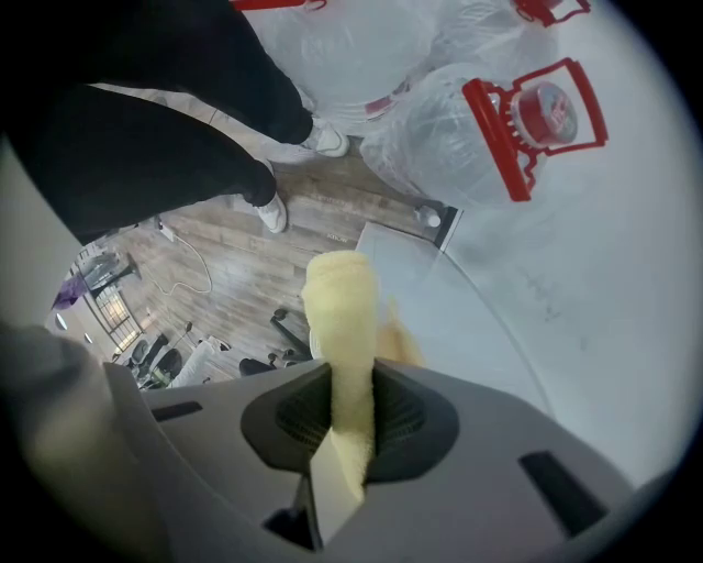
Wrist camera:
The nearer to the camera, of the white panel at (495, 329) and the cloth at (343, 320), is the cloth.
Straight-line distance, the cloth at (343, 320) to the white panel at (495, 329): 259 mm.
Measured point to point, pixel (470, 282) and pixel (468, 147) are 300 mm apart.
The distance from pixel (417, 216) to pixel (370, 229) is 173 mm.
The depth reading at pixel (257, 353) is 1250 mm.
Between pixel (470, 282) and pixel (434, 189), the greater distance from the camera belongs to pixel (470, 282).
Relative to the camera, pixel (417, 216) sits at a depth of 515 mm.
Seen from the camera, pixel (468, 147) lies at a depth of 140 mm.
